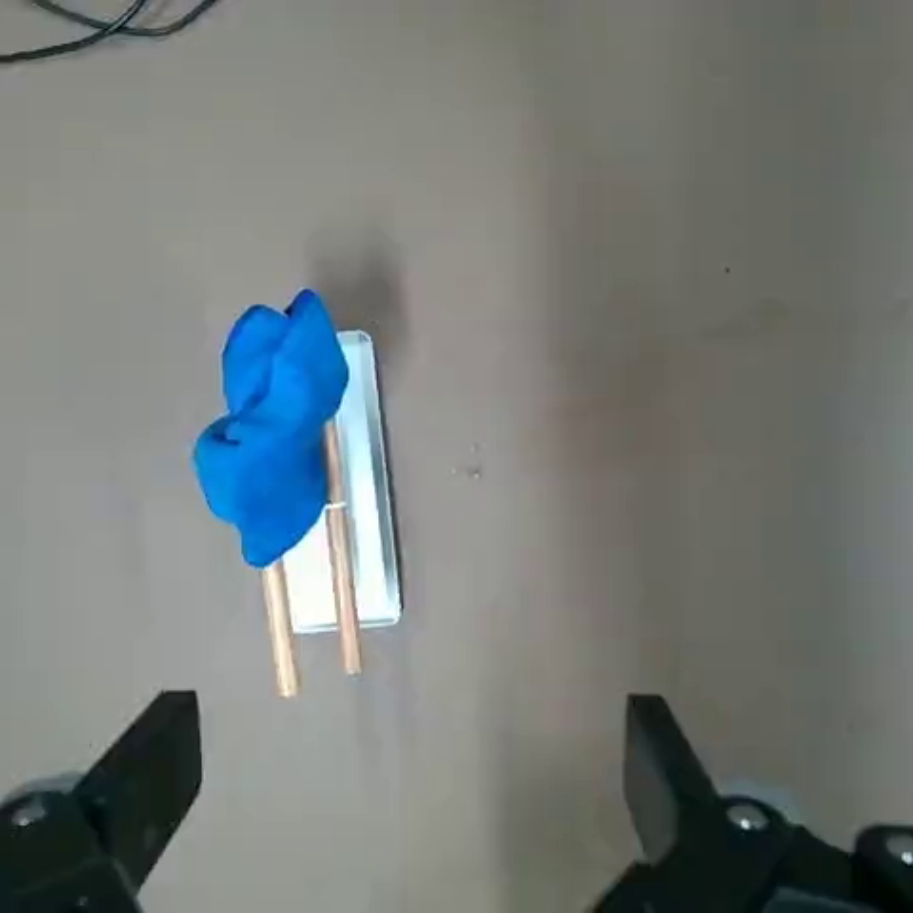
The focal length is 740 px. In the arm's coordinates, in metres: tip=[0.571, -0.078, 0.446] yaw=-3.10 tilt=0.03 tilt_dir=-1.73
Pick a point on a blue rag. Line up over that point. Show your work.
Blue rag: pixel (259, 465)
Spot straight below the gripper: (452, 474)
Error right in the image: about -0.109 m
Error up in the image: about 0.025 m
Image right, in the arm's axes = (cos(yaw), sin(yaw)) = (cos(-3.10), sin(-3.10)) = (-0.999, -0.042)
Image up, in the arm's axes = (-sin(yaw), cos(yaw)) = (0.042, -0.999)
Move = error right * image right + error up * image up = -0.109 * (-0.999, -0.042) + 0.025 * (0.042, -0.999) = (0.110, -0.020) m
Target = tip + move = (0.571, -0.078) + (0.110, -0.020) = (0.681, -0.098) m
Distance to move = sqrt(0.110^2 + (-0.020)^2) = 0.112 m
Already lined up (within 0.02 m)? 0.112 >= 0.02, so no
